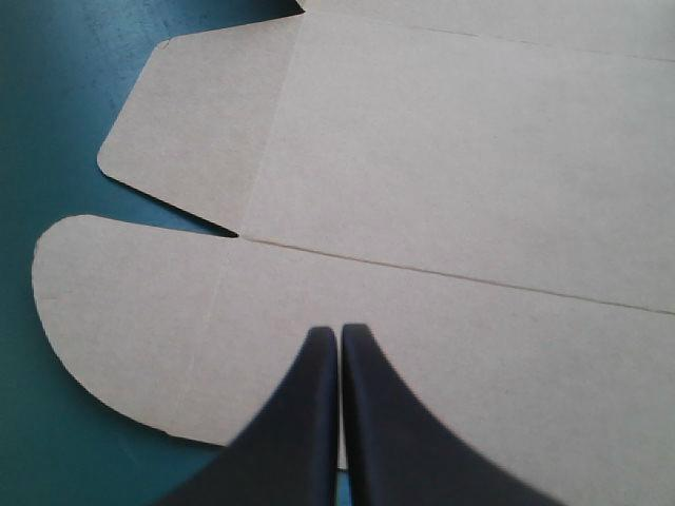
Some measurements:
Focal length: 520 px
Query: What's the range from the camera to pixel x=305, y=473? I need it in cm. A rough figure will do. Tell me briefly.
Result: Looks like 6 cm.
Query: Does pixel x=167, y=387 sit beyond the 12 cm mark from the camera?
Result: Yes.
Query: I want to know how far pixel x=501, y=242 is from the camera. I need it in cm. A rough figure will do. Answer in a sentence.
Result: The depth is 28 cm.
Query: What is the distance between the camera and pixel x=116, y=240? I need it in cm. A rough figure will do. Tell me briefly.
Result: Roughly 27 cm from the viewpoint.
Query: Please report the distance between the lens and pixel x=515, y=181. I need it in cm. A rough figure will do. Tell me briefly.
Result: Around 30 cm.
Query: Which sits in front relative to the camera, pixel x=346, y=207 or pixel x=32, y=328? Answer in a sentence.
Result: Pixel x=32, y=328 is the nearer one.
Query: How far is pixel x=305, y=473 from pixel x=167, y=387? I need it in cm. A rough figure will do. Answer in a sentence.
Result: That's roughly 19 cm.
